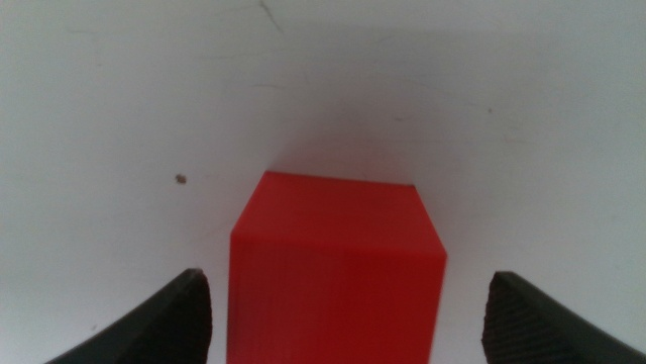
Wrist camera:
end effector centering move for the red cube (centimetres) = left by 0.3 / up by 1.8
